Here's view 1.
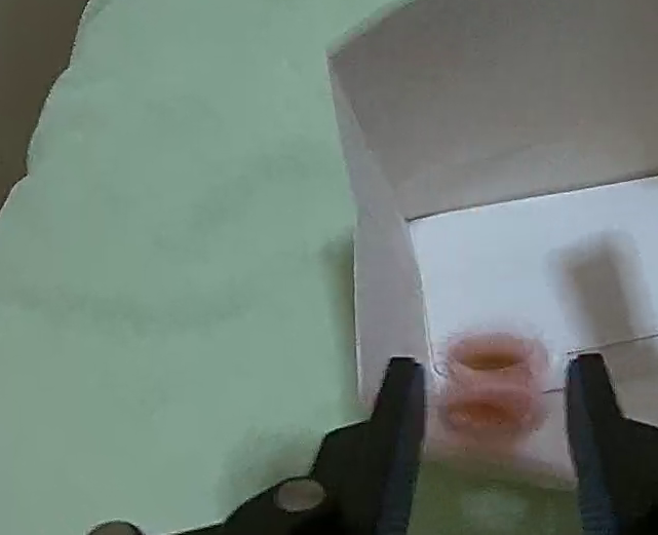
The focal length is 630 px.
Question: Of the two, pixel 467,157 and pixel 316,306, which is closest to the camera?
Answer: pixel 467,157

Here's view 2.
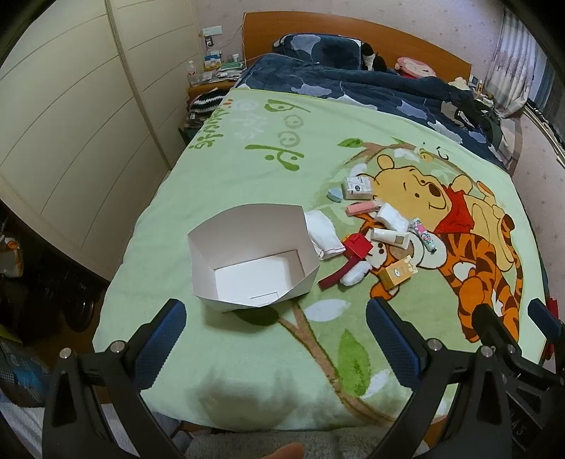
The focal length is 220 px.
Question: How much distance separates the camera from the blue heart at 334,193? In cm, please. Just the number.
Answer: 56.1

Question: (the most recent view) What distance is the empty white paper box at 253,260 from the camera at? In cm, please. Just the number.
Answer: 48.6

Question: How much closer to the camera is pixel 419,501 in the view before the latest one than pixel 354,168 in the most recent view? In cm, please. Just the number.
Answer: 32.4

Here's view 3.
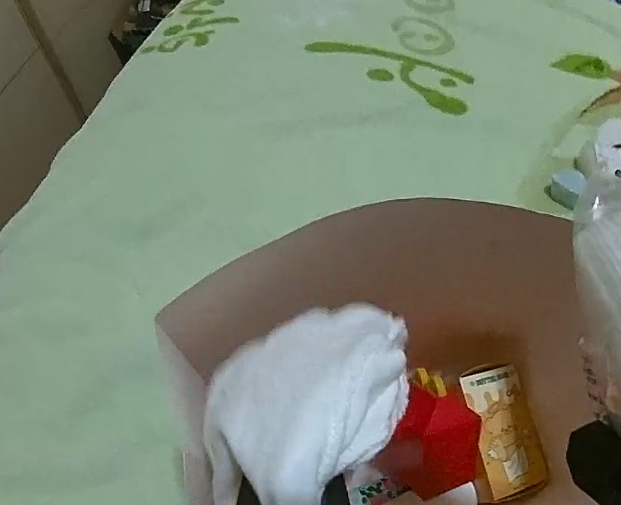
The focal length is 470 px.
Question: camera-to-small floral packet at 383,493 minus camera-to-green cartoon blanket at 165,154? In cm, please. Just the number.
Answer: -17.5

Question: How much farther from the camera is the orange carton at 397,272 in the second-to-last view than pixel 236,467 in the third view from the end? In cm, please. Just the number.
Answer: 9.4

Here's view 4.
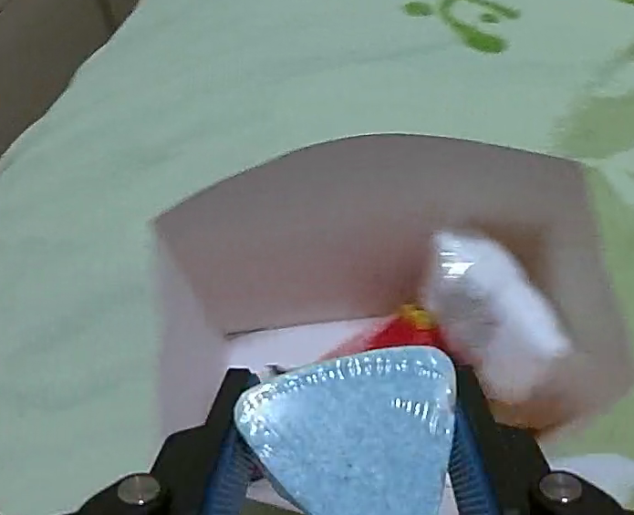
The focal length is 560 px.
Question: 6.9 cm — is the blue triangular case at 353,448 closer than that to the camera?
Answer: Nope.

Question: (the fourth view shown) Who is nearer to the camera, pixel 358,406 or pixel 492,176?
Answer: pixel 358,406

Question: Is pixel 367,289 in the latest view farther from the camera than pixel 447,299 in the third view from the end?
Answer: Nope.

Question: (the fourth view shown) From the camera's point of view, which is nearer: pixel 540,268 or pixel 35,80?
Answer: pixel 540,268

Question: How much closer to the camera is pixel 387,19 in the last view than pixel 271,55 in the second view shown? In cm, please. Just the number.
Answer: 63.1

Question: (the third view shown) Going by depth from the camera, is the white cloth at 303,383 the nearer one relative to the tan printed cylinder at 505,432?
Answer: Yep.

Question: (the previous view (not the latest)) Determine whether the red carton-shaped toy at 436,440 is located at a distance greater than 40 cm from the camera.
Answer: Nope.

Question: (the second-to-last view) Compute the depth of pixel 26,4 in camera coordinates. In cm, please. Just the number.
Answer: 89.7

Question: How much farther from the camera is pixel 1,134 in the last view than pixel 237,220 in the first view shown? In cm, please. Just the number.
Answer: 71.2

